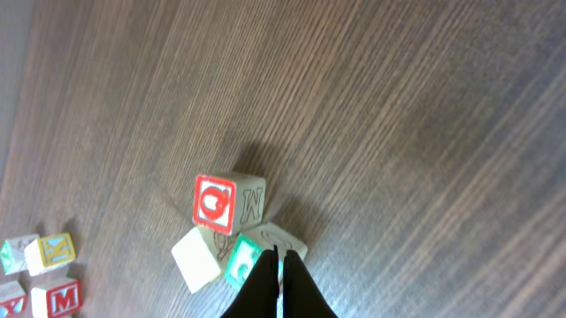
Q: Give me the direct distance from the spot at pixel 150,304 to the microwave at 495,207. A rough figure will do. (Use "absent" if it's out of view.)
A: absent
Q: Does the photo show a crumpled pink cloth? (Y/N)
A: N
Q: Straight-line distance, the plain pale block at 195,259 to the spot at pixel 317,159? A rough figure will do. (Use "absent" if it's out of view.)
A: about 4 inches
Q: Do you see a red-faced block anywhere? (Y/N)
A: Y
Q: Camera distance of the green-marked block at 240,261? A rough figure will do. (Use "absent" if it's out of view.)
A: about 6 inches
